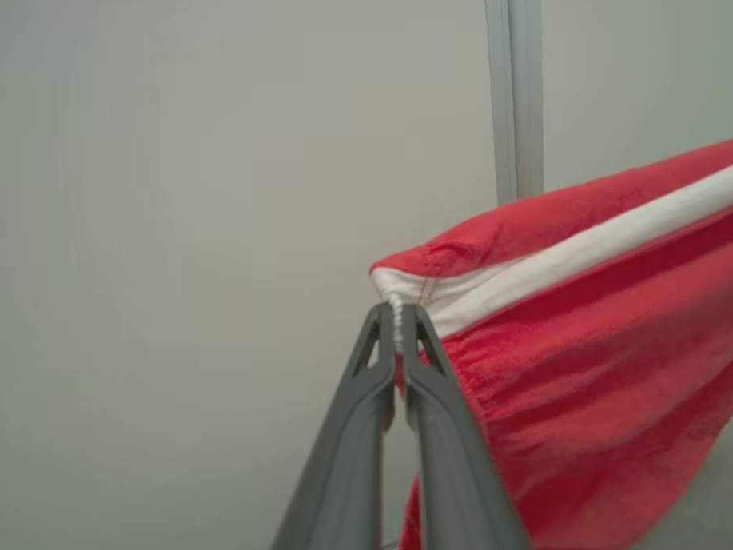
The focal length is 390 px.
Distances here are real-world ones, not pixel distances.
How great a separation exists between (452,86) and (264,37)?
0.626 ft

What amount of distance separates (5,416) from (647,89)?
799 mm

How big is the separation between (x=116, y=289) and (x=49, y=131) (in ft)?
0.462

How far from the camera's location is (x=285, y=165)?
1.283ft

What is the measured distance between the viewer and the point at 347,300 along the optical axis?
44.2 centimetres

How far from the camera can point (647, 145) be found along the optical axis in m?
0.487

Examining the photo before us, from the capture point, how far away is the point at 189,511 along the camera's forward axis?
1.491ft

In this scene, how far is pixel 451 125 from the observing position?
42.4 cm

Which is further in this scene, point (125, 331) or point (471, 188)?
point (471, 188)

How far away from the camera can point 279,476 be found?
474mm

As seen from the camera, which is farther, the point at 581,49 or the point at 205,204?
the point at 581,49

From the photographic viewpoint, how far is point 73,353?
0.384m

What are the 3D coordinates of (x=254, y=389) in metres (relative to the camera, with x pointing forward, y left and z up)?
(0.440, 0.122, -0.127)

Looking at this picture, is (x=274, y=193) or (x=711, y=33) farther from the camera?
(x=711, y=33)

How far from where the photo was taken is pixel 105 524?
16.99 inches

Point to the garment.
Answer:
[615, 325]

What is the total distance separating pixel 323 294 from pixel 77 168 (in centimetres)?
24.1

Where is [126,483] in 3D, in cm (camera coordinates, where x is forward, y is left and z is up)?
(42.8, 25.6, -22.3)
